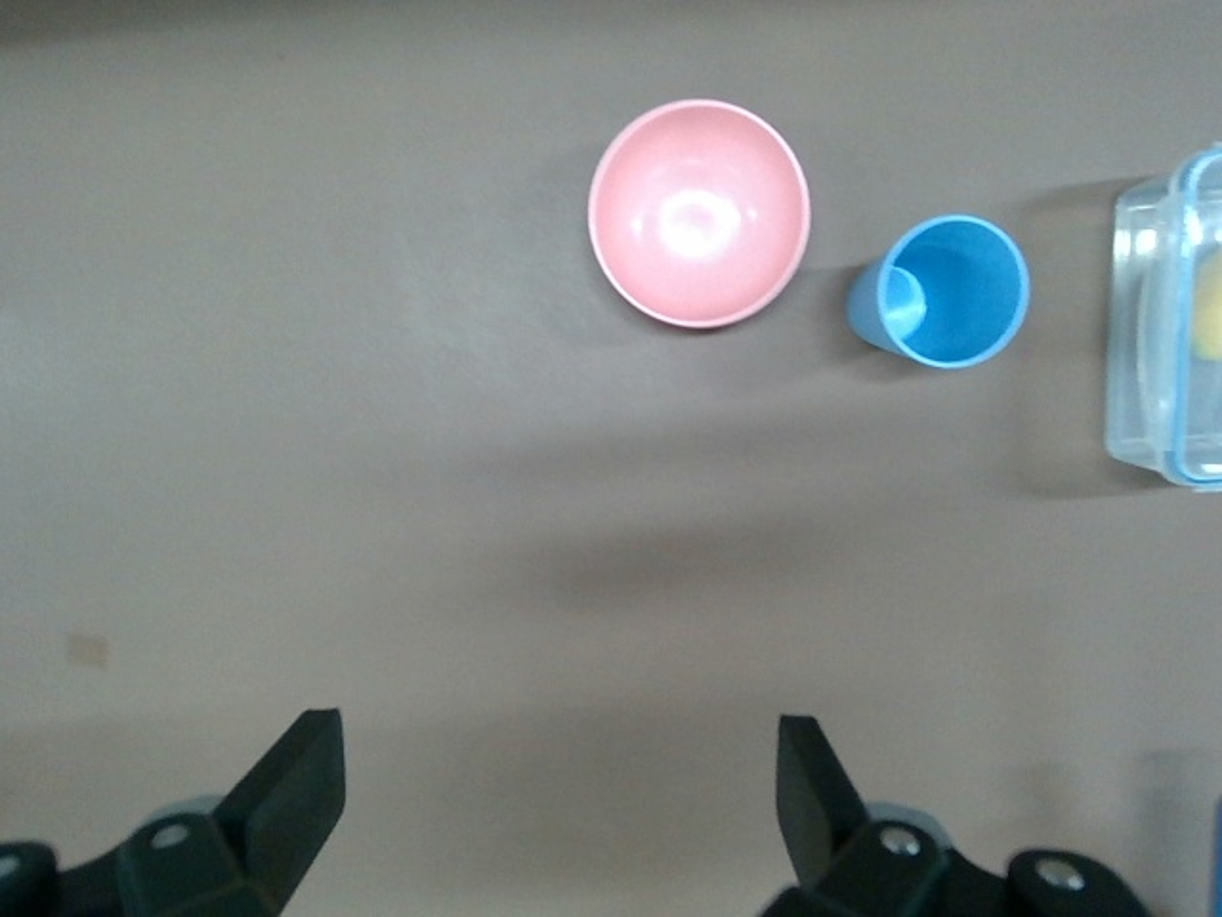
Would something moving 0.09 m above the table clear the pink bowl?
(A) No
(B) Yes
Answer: (B) Yes
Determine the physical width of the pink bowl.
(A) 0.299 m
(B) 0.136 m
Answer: (B) 0.136 m
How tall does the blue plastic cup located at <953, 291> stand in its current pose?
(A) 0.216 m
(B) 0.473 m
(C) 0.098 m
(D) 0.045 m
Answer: (C) 0.098 m
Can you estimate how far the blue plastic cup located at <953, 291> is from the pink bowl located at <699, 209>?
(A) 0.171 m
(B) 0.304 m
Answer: (A) 0.171 m
